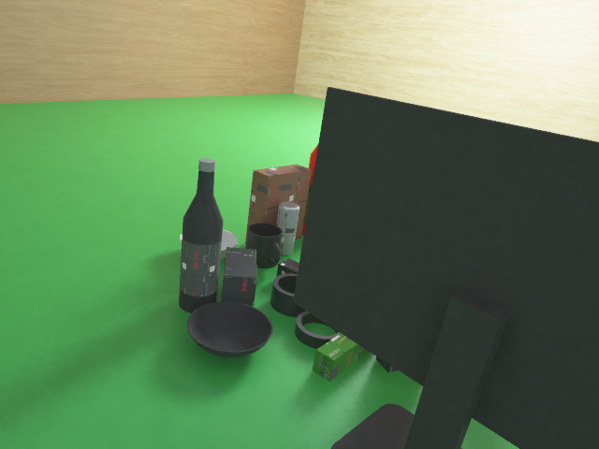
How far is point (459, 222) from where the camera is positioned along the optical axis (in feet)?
1.715

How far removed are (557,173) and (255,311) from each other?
0.575 m

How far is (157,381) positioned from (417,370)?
39.4cm

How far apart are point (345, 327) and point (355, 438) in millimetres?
155

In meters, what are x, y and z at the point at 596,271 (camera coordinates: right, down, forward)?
(0.273, 0.044, 0.442)

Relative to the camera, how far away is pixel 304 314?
0.906m

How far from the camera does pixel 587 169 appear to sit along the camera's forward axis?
0.432 m

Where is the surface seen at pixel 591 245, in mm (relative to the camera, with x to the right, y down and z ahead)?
(267, 19, 441)

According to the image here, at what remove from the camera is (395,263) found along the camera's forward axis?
1.933 feet

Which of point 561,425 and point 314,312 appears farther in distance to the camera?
point 314,312

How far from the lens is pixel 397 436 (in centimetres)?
67.3

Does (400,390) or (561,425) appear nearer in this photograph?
(561,425)

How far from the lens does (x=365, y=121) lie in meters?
0.581

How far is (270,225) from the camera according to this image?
1157mm

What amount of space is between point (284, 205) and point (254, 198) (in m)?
0.084

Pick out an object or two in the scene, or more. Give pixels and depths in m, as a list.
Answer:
- box (278,192): 1.171 m
- mug (265,244): 1.088 m
- bottle (201,243): 0.837 m

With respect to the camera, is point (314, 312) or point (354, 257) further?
point (314, 312)

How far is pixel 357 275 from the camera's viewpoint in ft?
2.083
